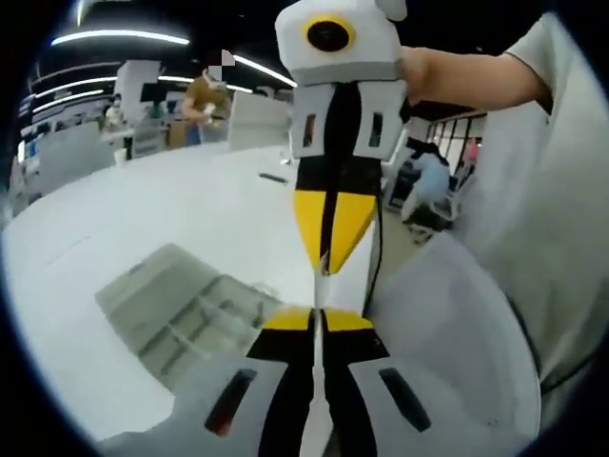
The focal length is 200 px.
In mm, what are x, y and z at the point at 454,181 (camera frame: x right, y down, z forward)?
(2052, -592, 2381)

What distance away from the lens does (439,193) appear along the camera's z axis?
2172 millimetres

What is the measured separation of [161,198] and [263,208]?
0.306 metres

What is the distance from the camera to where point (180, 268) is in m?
0.256

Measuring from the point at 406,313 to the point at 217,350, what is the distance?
0.249m

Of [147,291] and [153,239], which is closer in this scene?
[147,291]

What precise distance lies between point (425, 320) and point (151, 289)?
0.374 m

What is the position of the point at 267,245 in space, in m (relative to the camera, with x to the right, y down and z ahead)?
(-0.090, 0.045, 0.392)

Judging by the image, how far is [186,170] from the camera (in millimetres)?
683

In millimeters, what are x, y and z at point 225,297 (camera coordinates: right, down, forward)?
(-119, 103, 244)

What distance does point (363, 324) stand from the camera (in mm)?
86

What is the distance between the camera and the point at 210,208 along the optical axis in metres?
0.463

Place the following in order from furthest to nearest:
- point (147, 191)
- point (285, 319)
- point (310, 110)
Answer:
point (147, 191) > point (310, 110) > point (285, 319)

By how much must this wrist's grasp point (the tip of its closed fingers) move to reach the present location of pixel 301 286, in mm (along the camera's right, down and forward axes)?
(-17, 53, 192)

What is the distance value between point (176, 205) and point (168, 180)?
222mm

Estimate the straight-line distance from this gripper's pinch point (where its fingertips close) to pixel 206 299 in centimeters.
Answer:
15.8

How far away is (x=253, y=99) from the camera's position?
1.078m

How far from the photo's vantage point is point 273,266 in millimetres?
343

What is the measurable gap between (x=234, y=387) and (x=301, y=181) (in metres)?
0.111

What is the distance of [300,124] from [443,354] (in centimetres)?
26.8

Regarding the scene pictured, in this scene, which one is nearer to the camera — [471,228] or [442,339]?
[442,339]

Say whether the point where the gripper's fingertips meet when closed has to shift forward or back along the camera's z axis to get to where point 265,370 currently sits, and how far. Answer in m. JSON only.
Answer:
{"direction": "back", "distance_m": 0.073}

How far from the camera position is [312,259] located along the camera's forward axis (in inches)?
4.58

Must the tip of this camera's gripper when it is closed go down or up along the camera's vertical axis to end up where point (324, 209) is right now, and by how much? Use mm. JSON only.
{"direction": "up", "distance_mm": 57}

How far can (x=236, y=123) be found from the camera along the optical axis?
1016 millimetres

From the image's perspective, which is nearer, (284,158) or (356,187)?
(356,187)

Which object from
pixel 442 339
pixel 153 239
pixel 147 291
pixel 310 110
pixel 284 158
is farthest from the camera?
pixel 284 158
